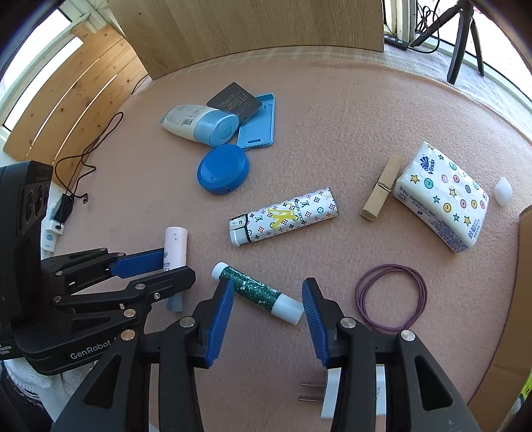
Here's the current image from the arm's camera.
[request] Longest side of the patterned lighter — how long (centimeters)? A rough figure will do.
[reply] 8 cm
[request] Do you know how wide the patterned lighter is (centimeters)? A rough figure will do.
[reply] 2 cm
[request] Please determine how far apart the patterned lighter at (270, 221) and the tissue pack at (433, 186) are. Report lengths in centimeters. A rough figure will do.
[reply] 12 cm
